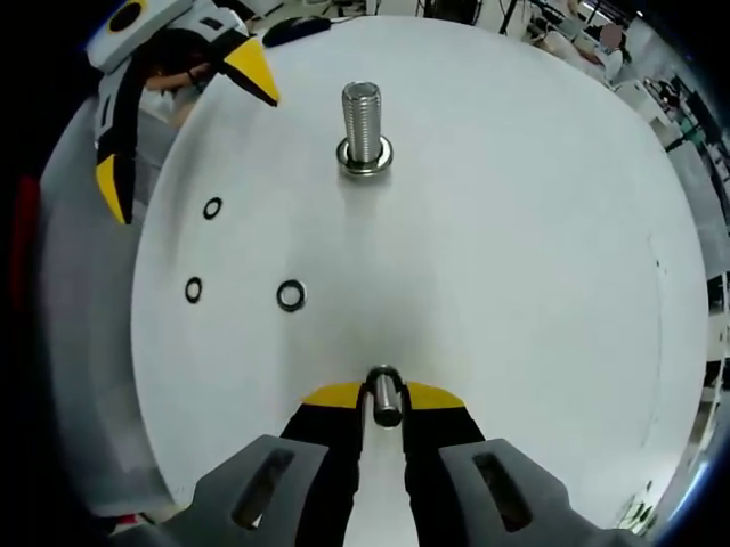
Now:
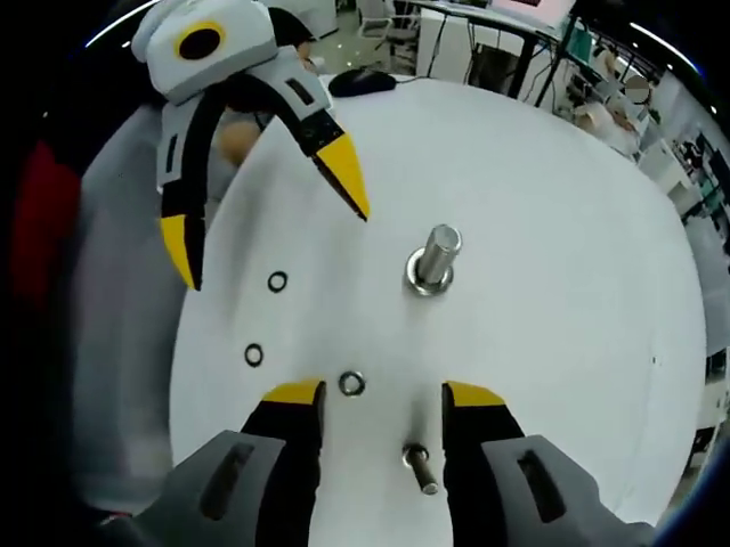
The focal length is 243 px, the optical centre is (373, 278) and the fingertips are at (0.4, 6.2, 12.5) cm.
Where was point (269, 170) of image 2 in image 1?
[208, 118]
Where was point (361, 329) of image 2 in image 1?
[296, 231]
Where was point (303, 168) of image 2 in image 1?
[239, 105]
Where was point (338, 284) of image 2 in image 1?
[270, 192]
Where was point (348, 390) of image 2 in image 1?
[287, 303]
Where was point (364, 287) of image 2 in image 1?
[297, 187]
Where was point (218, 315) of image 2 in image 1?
[161, 264]
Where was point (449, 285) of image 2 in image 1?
[389, 167]
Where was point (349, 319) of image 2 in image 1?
[283, 223]
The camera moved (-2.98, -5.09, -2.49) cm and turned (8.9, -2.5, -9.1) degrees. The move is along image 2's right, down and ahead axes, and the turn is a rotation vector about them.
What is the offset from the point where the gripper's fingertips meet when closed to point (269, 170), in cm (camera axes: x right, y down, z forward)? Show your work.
Same point in image 1: (208, 118)
Lens distortion: too large to triangulate
Depth ≈ 23.8 cm
Right of the camera ≈ -11.7 cm
Down from the camera ≈ -12.3 cm
From the fingertips = (right, down, depth) - fingertips = (-11.7, -12.3, 23.8) - (0.4, 6.2, 12.5) = (-12.1, -18.5, 11.3) cm
Between the fingers? no
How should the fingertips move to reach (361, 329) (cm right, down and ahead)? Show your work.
Same point in image 1: (296, 231)
Lens distortion: small
With the camera's turn undone = (296, 231) rotated by (-8.9, 2.5, 9.1) degrees = (314, 259)
Shift in y = 259 - 329 = -70 px
Pixels from centre = 259 - 278 = -19 px
Depth = (focal length × move down - pixels from centre × move ahead) / shift = (243 × (-5.09) - (-19) × (-2.49)) / (-70) = (-1236.87 - 47.31) / (-70) = -1284.18 / (-70) = 18.3 cm
Right of the camera = (x - centre x) × depth / focal length = (361 - 373) × 18.3 / 243 = -0.9 cm
Down from the camera = (y - centre y) × depth / focal length = (329 - 278) × 18.3 / 243 = 3.8 cm
From the fingertips = (right, down, depth) - fingertips = (-0.9, 3.8, 18.3) - (0.4, 6.2, 12.5) = (-1.3, -2.4, 5.8) cm
Between the fingers? no
